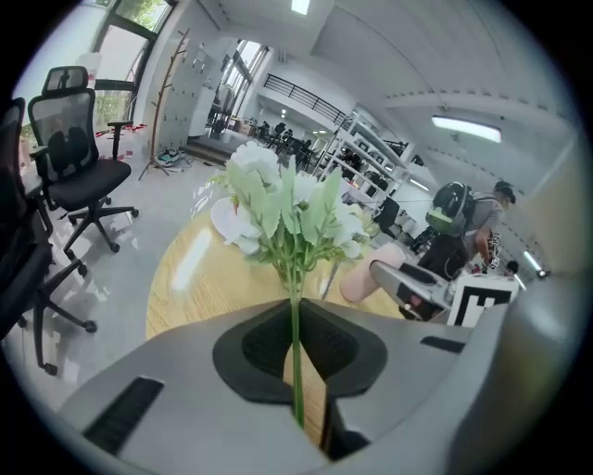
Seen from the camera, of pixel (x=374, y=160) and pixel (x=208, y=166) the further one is pixel (x=374, y=160).
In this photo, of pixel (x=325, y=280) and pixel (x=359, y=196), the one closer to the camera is pixel (x=325, y=280).
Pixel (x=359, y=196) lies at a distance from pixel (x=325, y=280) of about 6.7ft.
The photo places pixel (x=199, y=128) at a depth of 7.2ft.
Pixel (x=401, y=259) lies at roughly 0.6ft from the camera.
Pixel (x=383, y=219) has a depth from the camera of 8.2ft.
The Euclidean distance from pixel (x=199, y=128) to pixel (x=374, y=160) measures 12.3ft.
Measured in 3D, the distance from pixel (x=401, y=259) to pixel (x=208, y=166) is 8.8ft.
